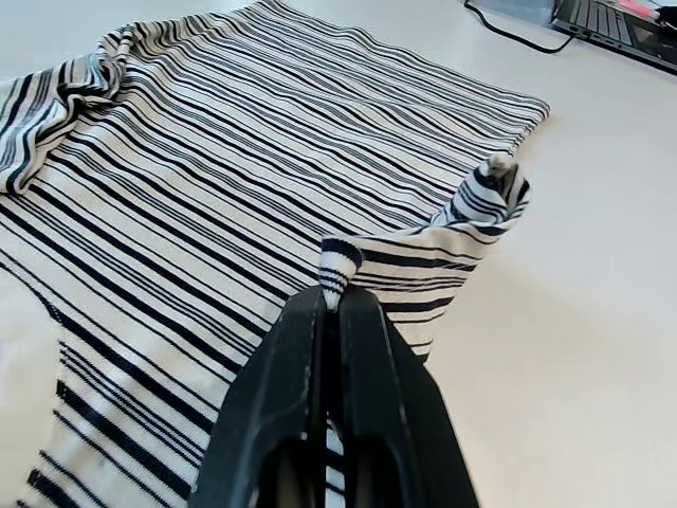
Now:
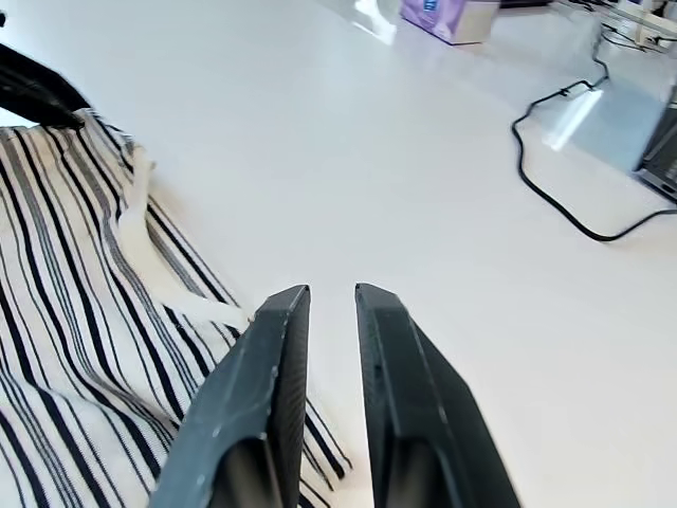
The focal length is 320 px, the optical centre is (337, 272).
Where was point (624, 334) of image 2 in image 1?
[587, 90]
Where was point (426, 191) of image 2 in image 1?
[436, 38]
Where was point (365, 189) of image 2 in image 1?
[398, 40]
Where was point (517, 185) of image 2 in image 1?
[484, 32]
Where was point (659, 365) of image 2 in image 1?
[611, 101]
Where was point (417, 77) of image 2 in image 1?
out of view
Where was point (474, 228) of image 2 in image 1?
[477, 53]
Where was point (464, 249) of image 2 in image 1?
[480, 62]
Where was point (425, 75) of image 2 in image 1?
out of view
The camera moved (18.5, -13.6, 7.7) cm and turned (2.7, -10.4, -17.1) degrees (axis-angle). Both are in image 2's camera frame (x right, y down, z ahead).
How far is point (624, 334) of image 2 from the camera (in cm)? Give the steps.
Same point in image 1: (587, 90)
Lens distortion: small
Without the rotation = (587, 90) rotated by (-2.7, 10.4, 17.1) degrees = (742, 180)
Shift in y = 180 - 334 = -154 px
Pixels from centre = 180 - 272 = -92 px
Depth = (focal length * move down - pixels from centre * move ahead) / shift = (320 * (-13.6) - (-92) * 7.7) / (-154) = (-4352 - (-708.4)) / (-154) = -3643.6 / (-154) = 23.7 cm
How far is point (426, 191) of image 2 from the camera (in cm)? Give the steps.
Same point in image 1: (436, 38)
Lens distortion: small
Without the rotation = (436, 38) rotated by (-2.7, 10.4, 17.1) degrees = (568, 89)
Shift in x = 568 - 426 = 142 px
Pixels from centre = 568 - 337 = 231 px
Depth = (focal length * move right - pixels from centre * move ahead) / shift = (320 * 18.5 - 231 * 7.7) / 142 = (5920 - 1778.7) / 142 = 4141.3 / 142 = 29.2 cm
